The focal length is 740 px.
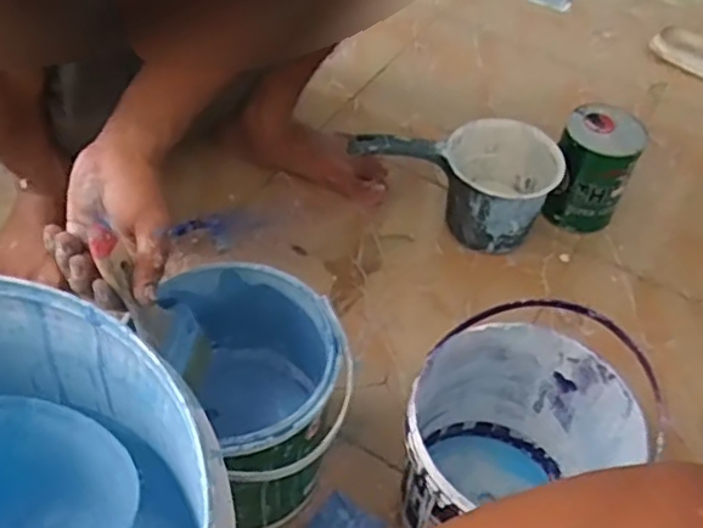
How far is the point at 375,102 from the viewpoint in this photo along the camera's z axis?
1195mm

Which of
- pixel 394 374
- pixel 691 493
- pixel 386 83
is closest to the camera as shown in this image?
pixel 691 493

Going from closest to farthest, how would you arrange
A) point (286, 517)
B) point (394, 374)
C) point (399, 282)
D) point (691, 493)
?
point (691, 493) → point (286, 517) → point (394, 374) → point (399, 282)

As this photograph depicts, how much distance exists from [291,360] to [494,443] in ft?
0.749

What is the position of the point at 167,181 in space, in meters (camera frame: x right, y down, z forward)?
(-0.252, -0.112, 1.009)

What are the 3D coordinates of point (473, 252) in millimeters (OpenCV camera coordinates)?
(154, -15, 931)

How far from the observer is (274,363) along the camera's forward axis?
75.5 cm

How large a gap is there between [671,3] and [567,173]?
67.6cm

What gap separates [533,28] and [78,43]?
2.995 feet

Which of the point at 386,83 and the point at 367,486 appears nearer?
the point at 367,486

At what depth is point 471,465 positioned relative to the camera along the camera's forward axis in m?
0.759

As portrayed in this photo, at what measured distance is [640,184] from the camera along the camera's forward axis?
3.680ft

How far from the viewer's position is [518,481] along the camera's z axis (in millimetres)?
743

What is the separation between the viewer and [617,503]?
28.2 cm

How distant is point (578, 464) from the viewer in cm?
69.0

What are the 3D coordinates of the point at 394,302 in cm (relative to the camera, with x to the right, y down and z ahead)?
(5.2, 4.6, 88.8)

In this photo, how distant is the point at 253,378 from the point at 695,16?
1098 mm

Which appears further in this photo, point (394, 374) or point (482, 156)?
point (482, 156)

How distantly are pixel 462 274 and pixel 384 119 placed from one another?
35.2 centimetres

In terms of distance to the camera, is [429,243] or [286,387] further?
[429,243]

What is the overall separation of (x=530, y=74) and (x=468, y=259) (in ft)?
1.545

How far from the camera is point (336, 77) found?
1.214 meters

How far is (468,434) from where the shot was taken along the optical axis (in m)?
0.767
